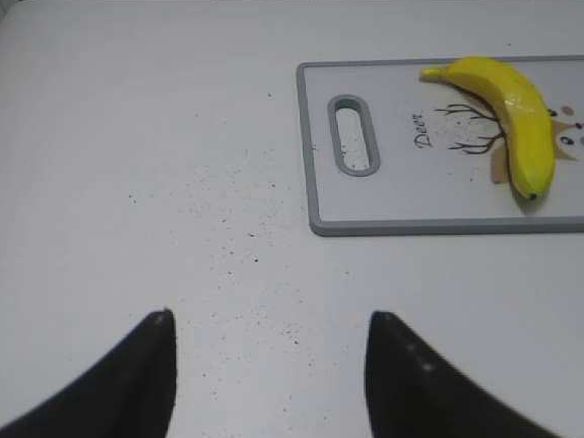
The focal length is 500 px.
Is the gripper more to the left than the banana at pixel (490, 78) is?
Yes.
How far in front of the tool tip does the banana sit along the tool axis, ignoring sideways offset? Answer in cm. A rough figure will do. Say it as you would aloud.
Thirty-nine centimetres.
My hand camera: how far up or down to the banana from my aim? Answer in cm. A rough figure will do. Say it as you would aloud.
Up: three centimetres.
